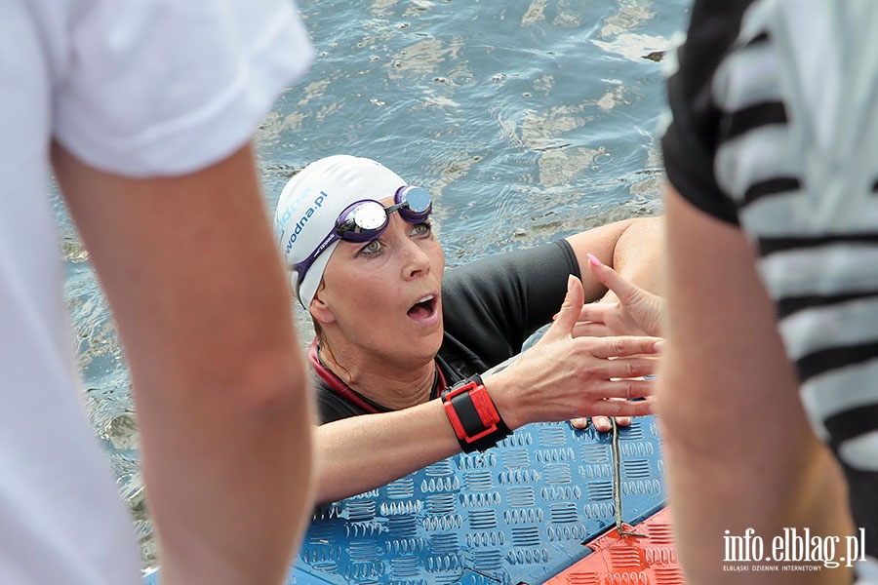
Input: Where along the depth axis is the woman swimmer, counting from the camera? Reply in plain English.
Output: The woman swimmer has a depth from the camera of 6.6 feet.
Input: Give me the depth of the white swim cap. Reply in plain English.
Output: The white swim cap is at a depth of 6.2 feet.
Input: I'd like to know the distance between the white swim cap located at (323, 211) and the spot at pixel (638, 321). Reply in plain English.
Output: The 3D distance between the white swim cap located at (323, 211) and the spot at pixel (638, 321) comes to 1.3 feet.
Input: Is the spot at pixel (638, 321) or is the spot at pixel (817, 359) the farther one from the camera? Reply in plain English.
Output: Between the spot at pixel (638, 321) and the spot at pixel (817, 359), the one lying at greater depth is the spot at pixel (638, 321).
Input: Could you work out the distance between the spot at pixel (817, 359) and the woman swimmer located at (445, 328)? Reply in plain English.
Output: The spot at pixel (817, 359) and the woman swimmer located at (445, 328) are 3.7 feet apart.
